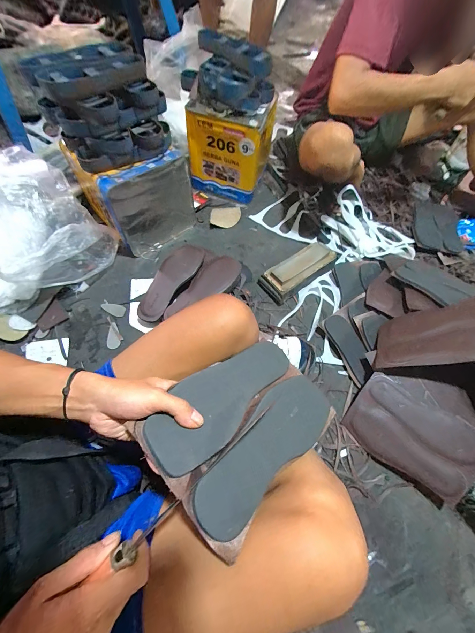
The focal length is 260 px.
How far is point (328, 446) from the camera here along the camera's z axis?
583 millimetres

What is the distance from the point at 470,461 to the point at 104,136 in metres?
1.035

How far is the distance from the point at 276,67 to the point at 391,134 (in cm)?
92.1

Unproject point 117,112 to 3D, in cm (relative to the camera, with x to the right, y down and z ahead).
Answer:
(-26.9, -45.9, 58.5)

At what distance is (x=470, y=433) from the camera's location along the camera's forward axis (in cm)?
51.7

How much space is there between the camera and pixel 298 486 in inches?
11.66

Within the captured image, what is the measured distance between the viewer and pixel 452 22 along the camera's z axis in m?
0.820

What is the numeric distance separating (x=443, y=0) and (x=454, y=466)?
1.266m

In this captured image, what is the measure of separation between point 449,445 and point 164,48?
126.7cm

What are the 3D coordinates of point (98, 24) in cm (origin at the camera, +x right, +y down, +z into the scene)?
(-63.6, -133.4, 118.8)

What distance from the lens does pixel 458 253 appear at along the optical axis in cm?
88.0

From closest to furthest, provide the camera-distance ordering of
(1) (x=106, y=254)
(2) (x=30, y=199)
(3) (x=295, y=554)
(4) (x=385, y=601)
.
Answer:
(3) (x=295, y=554) → (4) (x=385, y=601) → (2) (x=30, y=199) → (1) (x=106, y=254)

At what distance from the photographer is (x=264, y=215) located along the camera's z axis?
92.4cm

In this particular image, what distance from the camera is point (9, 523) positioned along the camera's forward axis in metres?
0.266

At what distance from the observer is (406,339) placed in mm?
606

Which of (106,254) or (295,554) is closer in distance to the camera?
(295,554)

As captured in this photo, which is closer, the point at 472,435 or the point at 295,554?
the point at 295,554

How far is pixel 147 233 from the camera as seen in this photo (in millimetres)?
843

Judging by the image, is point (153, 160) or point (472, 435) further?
point (153, 160)

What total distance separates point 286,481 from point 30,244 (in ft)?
2.338

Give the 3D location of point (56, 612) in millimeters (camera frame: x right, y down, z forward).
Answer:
(-143, 234, 206)

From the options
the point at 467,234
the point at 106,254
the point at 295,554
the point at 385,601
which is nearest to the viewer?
the point at 295,554

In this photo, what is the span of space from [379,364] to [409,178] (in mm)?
897
